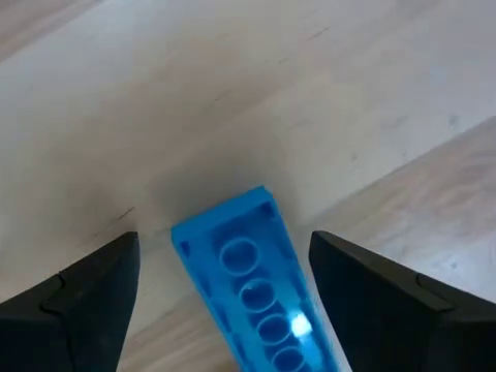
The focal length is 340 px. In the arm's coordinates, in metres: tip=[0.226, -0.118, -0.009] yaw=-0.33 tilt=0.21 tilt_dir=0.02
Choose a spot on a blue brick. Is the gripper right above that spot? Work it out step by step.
Blue brick: at (252, 278)
Going straight down, the gripper lands at: (231, 247)
Offset right in the image: about 0.005 m
Offset up in the image: about -0.008 m
Image right, in the arm's axes = (cos(yaw), sin(yaw)) = (cos(-0.33), sin(-0.33)) = (0.946, -0.324)
Image up, in the arm's axes = (-sin(yaw), cos(yaw)) = (0.324, 0.946)
Move = offset right * image right + offset up * image up = 0.005 * (0.946, -0.324) + (-0.008) * (0.324, 0.946) = (0.002, -0.009) m
Goal = tip + move = (0.226, -0.118) + (0.002, -0.009) = (0.228, -0.127) m
Distance to move = sqrt(0.002^2 + (-0.009)^2) = 0.009 m
Lined up (within 0.02 m)? 0.009 < 0.02, so yes
